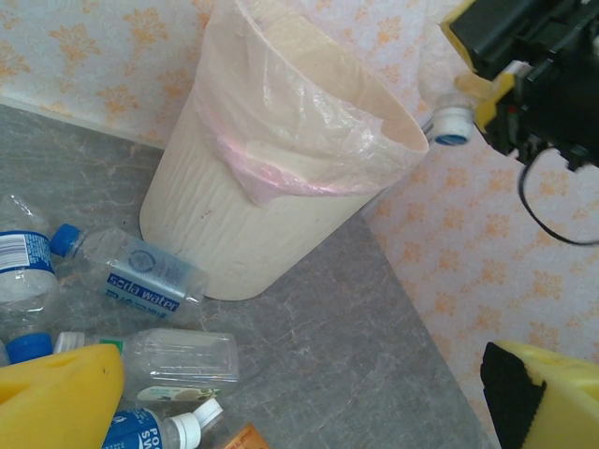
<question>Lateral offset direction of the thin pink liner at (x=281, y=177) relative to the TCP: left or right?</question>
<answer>Left.</answer>
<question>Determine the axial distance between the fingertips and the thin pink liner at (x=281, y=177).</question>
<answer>9.8 inches.</answer>
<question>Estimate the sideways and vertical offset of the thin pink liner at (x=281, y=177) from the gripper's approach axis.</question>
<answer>0.7 inches to the left / 1.3 inches down.</answer>
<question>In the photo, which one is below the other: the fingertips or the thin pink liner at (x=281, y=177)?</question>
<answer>The fingertips.</answer>
